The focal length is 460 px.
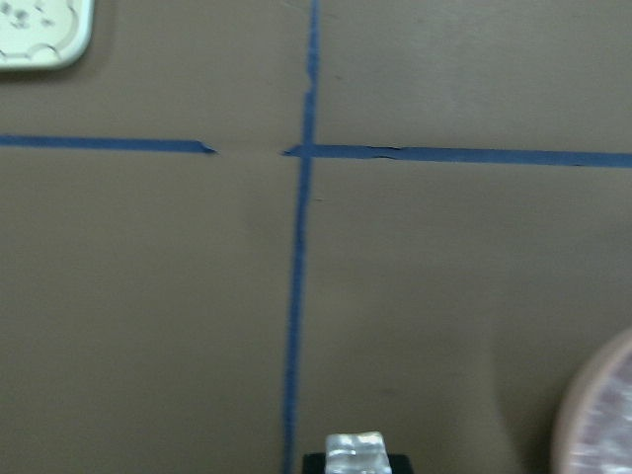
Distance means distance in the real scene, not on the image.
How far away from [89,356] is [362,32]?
345 millimetres

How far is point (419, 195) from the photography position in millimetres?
333

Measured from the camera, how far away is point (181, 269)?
1.211 feet

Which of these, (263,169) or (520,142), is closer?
(520,142)

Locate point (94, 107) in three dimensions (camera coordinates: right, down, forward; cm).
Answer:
(-19.6, -11.3, 40.1)

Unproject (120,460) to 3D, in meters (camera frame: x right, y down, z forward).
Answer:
(-0.158, 0.181, 0.366)

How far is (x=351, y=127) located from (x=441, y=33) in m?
0.10

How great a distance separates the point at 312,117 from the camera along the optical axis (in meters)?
0.36

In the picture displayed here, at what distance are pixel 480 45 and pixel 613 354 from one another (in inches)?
9.10

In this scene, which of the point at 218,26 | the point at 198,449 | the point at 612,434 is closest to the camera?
the point at 612,434

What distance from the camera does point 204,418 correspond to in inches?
13.90

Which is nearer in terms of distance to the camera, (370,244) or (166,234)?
(370,244)

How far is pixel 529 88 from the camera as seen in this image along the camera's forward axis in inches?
12.73

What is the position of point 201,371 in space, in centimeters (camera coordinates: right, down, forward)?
(-9.0, 10.7, 35.7)

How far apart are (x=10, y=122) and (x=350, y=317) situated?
0.36m

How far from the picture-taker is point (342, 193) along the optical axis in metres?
0.35

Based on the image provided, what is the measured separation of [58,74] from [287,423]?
0.36 metres

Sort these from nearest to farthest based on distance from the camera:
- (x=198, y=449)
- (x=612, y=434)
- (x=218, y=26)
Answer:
(x=612, y=434), (x=198, y=449), (x=218, y=26)

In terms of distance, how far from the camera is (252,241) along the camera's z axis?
35.8 centimetres

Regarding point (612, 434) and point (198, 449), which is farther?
point (198, 449)

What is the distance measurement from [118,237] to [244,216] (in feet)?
0.37

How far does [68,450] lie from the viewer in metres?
0.38

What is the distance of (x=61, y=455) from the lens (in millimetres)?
378
